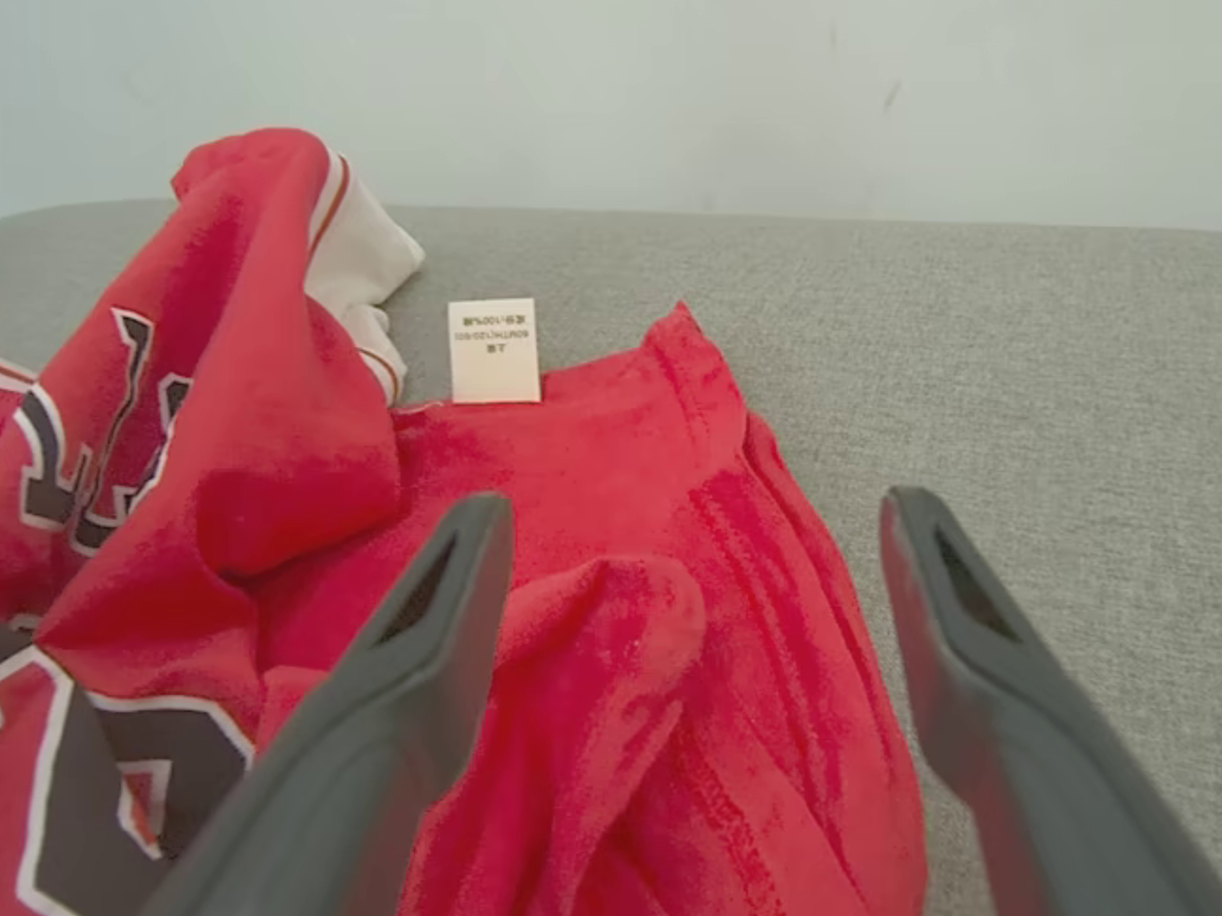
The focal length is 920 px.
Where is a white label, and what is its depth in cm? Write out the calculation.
Location: (495, 359)
Endpoints: (491, 301), (497, 401)
Size in pixels = √((497 - 491)² + (401 - 301)²) = 100 px
Real size ≈ 3.1 cm
Distance = focal length × real size / size in pixels = 920 × 3.1 / 100 = 28.5 cm
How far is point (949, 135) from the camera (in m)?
0.544
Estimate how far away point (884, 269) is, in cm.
35.7
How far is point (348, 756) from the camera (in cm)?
7.4
